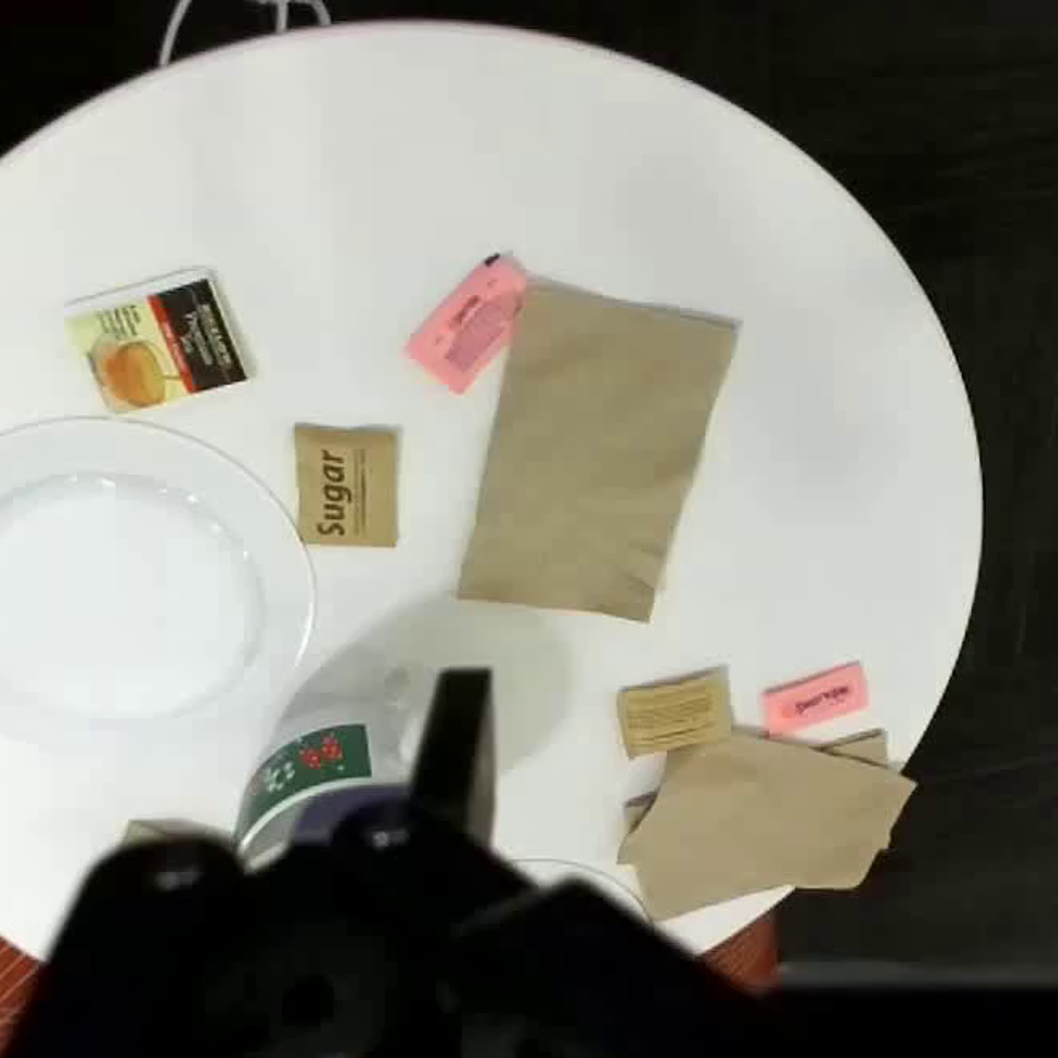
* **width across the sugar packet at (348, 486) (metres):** 0.047
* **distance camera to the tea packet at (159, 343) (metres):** 0.513
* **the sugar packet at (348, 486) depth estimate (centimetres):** 56.2
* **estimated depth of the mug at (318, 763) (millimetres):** 562
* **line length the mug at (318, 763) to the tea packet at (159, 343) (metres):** 0.205
